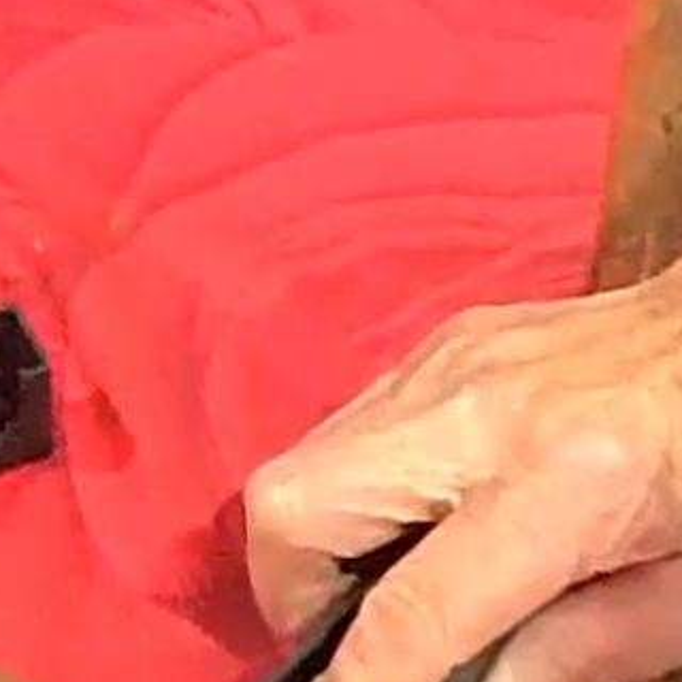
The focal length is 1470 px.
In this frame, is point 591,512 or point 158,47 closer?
point 591,512

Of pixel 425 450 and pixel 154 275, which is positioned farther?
pixel 154 275

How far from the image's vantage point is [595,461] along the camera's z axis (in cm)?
27.2

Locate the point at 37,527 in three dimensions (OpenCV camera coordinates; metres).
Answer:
(-0.068, 0.041, 0.328)

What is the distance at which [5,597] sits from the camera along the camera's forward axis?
31.4cm

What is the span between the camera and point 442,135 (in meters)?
0.449

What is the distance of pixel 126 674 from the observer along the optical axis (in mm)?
303

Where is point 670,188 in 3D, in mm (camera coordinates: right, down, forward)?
(97, -45, 439)

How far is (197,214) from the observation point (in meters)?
0.415

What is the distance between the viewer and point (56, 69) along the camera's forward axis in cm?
46.3

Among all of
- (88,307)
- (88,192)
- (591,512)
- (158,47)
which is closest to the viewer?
(591,512)

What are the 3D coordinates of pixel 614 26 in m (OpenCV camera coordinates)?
(0.094, -0.108, 0.506)

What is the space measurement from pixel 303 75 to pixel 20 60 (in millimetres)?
92

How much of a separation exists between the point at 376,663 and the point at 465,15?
294 mm

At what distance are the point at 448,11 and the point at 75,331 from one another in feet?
0.679

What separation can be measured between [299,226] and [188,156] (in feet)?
0.158

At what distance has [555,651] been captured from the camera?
288 millimetres

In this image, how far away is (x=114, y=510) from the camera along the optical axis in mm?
332

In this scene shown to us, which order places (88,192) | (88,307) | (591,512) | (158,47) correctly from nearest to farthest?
(591,512)
(88,307)
(88,192)
(158,47)

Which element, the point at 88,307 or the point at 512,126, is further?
the point at 512,126

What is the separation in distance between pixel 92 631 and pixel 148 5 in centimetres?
25.7

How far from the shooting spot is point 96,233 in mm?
404

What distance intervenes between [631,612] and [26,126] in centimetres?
23.6
